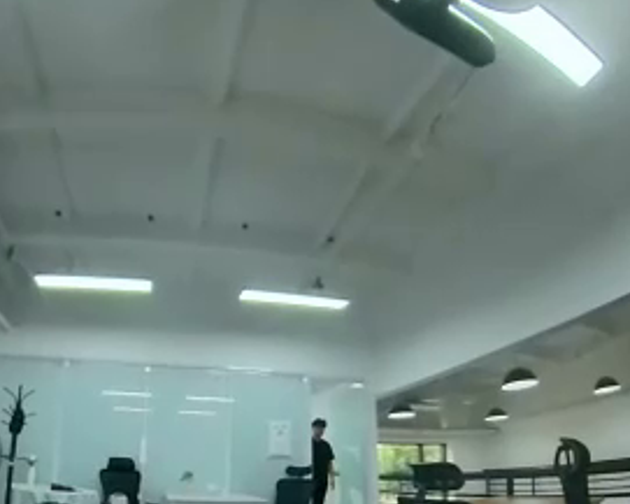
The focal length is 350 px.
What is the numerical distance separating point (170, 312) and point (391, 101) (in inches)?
132.30

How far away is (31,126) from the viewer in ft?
7.52

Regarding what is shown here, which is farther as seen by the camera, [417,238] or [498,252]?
[417,238]

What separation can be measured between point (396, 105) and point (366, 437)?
154.84 inches

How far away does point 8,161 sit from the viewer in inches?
104.04

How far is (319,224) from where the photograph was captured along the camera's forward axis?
432.0 centimetres

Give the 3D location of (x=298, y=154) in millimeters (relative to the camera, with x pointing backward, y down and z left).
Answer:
(-3477, -897, 125)

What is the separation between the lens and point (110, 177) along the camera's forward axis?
3204mm

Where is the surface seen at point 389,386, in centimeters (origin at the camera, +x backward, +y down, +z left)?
(-478.5, 175.6, -109.1)

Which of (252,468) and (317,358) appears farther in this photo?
(317,358)

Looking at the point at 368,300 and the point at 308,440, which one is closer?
the point at 308,440

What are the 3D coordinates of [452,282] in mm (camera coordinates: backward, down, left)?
(-4293, 282, -1574)

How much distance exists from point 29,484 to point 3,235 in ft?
8.40

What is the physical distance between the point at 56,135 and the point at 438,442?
6.31 meters

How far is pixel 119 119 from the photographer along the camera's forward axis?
2.54 metres

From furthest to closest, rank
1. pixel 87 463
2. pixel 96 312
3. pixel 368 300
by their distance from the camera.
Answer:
pixel 368 300 → pixel 96 312 → pixel 87 463

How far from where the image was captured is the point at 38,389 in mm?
2970

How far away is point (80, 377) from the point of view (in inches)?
129.22

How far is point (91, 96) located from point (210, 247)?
1936 mm

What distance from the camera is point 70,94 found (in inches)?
96.57

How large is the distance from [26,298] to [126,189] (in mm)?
2111

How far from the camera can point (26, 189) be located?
296.3 centimetres

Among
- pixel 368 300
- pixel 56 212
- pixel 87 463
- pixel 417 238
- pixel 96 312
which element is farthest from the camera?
pixel 368 300
